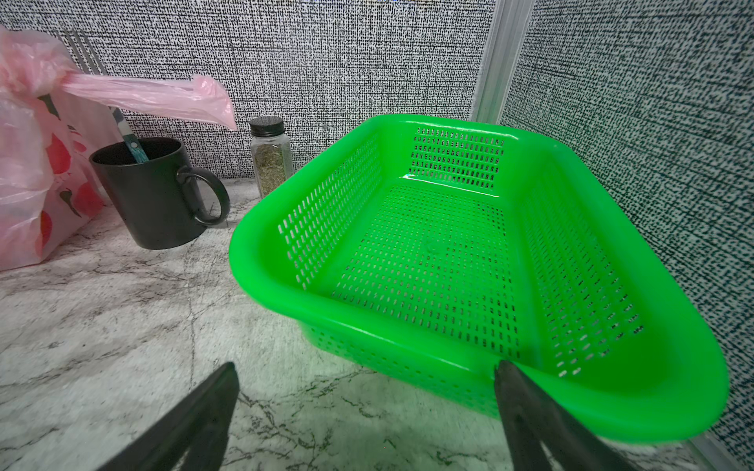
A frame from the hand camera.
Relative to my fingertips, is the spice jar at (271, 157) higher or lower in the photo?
In the photo, the spice jar at (271, 157) appears higher than the fingertips.
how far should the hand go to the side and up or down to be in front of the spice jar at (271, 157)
Move 13.1 centimeters left and 0.9 centimeters up.
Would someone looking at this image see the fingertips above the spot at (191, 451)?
Yes.
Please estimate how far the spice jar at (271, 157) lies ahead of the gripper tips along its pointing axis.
29.3 centimeters in the pointing direction.
